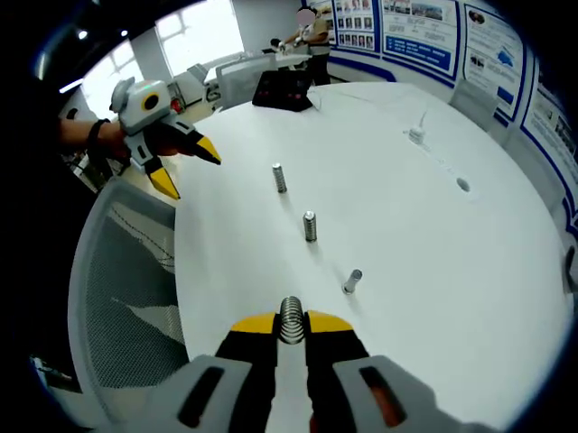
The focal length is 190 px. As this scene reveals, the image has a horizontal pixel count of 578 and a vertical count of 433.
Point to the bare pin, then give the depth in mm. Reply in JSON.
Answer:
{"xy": [352, 280], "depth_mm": 183}

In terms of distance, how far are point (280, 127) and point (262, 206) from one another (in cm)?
27.3

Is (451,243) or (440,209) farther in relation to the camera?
(440,209)

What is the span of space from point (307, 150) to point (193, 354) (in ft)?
1.405

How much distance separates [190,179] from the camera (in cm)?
39.2

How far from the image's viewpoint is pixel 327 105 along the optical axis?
521 mm

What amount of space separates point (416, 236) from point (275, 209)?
232mm

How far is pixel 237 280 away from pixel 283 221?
113 millimetres

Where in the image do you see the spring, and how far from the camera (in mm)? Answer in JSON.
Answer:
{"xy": [289, 311], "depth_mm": 115}

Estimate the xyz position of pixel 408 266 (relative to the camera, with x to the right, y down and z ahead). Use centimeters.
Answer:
(16.2, 6.0, 22.5)

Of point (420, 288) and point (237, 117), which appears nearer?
point (420, 288)

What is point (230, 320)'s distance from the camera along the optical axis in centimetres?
21.6

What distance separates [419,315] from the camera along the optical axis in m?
0.185

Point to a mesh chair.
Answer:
[118,299]

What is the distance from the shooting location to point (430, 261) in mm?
222

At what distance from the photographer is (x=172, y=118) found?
20.9cm

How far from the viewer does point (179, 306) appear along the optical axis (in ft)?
0.757

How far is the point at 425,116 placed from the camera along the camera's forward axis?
466 millimetres

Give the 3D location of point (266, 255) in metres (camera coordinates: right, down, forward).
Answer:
(-0.036, 0.046, 0.264)

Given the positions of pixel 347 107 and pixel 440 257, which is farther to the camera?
pixel 347 107
